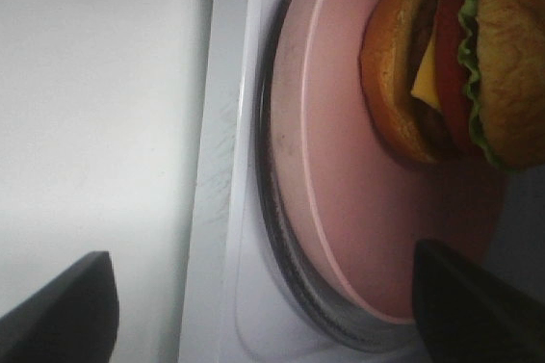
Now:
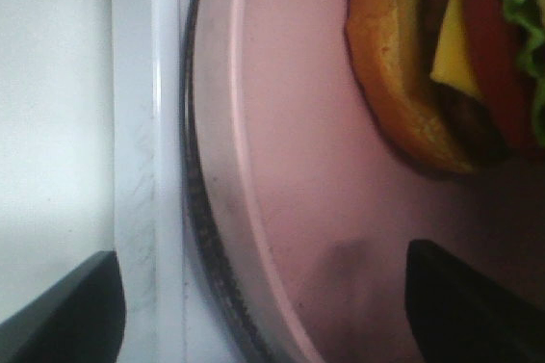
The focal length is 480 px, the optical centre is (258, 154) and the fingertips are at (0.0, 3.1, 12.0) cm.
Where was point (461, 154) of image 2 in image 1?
[426, 148]
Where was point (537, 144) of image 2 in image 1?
[471, 143]
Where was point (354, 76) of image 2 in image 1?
[362, 88]
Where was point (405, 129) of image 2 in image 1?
[391, 127]
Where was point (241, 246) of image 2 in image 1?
[293, 178]
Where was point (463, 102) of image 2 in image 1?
[429, 112]
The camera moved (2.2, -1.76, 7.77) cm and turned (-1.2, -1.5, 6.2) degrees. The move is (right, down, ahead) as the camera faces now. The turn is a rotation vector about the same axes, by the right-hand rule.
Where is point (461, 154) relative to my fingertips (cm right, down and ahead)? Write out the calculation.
Same point in image 1: (426, 148)
Lens distortion: small
Corrected for the turn = (426, 148) rotated by (1.2, 1.5, -6.2) degrees = (438, 119)
Disparity in y = 119 − 154 = -35 px
Pixels from centre = 119 − 154 = -35 px
Depth = (focal length × move down − pixels from centre × move ahead) ÷ disparity = (480 × (-1.76) − (-35) × 7.77) ÷ (-35) = (-844.8 − (-271.95)) ÷ (-35) = -572.85 ÷ (-35) = 16.4 cm
Right of the camera = (x − centre x) × depth ÷ focal length = (461 − 258) × 16.4 ÷ 480 = 6.9 cm
Down from the camera = (y − centre y) × depth ÷ focal length = (154 − 154) × 16.4 ÷ 480 = 0.0 cm
Offset = (right, down, depth) − fingertips = (6.9, 0.0, 16.4) − (0.0, 3.1, 12.0) = (6.9, -3.1, 4.4) cm
Between the fingers? no
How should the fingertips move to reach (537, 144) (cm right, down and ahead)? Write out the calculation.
Same point in image 1: (471, 143)
Lens distortion: small
Corrected for the turn = (471, 143) rotated by (1.2, 1.5, -6.2) degrees = (483, 109)
Disparity in x = 483 − 537 = -54 px
Pixels from centre = 483 − 258 = 225 px
Depth = (focal length × move right − pixels from centre × move ahead) ÷ disparity = (480 × 2.2 − 225 × 7.77) ÷ (-54) = (1056 − 1748.25) ÷ (-54) = -692.25 ÷ (-54) = 12.8 cm
Right of the camera ≈ 7.3 cm
Down from the camera ≈ -0.2 cm
Offset = (right, down, depth) − fingertips = (7.3, -0.2, 12.8) − (0.0, 3.1, 12.0) = (7.3, -3.3, 0.8) cm
Between the fingers? no
